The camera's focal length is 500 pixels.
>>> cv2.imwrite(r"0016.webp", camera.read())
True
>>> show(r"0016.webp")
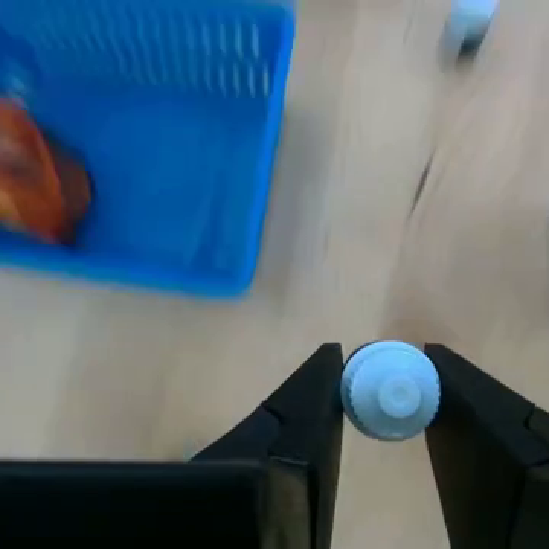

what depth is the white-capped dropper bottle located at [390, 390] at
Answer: about 8.0 cm
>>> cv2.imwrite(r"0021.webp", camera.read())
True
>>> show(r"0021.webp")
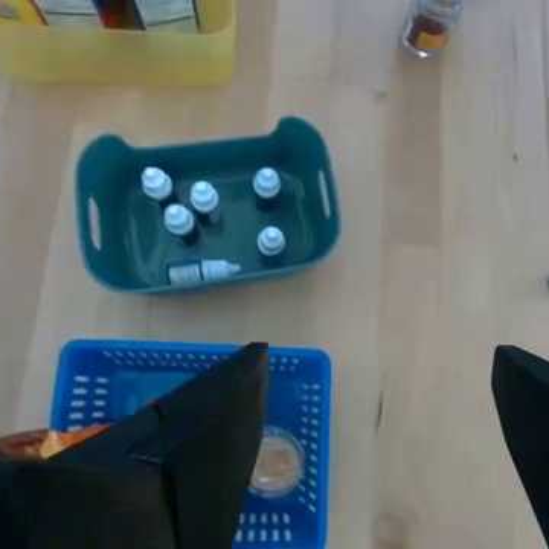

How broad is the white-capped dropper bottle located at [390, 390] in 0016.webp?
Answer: about 1.7 cm
